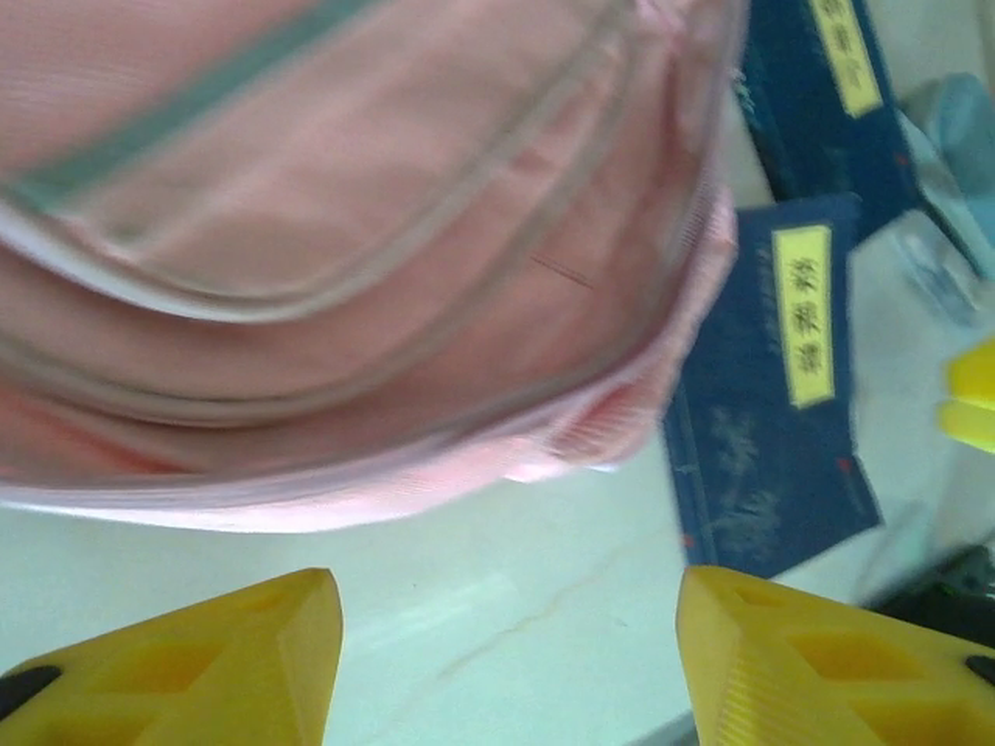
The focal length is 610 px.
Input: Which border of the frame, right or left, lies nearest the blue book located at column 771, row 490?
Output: Right.
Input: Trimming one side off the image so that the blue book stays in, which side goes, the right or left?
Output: Left.
